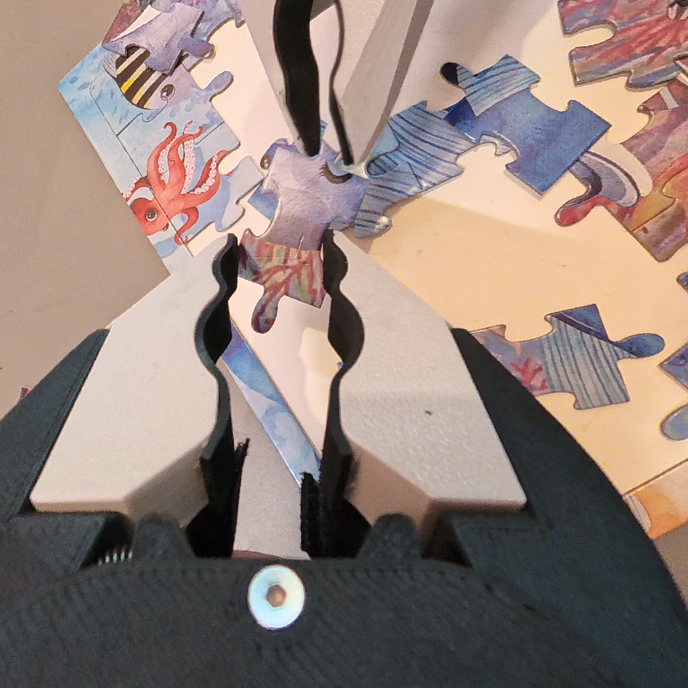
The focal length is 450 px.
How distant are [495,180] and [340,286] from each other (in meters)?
0.102

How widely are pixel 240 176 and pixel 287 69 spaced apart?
0.072 meters

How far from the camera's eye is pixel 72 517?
2.35 inches

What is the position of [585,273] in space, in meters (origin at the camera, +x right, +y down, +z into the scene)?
(0.083, -0.027, 0.172)

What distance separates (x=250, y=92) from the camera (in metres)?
0.186

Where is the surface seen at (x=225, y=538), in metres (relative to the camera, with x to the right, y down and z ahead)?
(-0.051, 0.077, 0.191)

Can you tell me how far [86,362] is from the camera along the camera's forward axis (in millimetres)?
80

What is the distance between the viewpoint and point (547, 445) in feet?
0.256

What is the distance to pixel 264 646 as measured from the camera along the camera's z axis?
1.94 inches

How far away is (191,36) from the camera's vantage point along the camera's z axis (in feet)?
0.613

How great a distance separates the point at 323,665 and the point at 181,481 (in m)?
0.031

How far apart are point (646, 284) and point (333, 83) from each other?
5.04 inches

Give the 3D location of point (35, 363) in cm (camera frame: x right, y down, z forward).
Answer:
(-15.3, 0.9, 20.4)

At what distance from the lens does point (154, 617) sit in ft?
0.162

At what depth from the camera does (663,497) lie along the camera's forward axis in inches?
6.75

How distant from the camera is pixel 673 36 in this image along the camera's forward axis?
0.164m
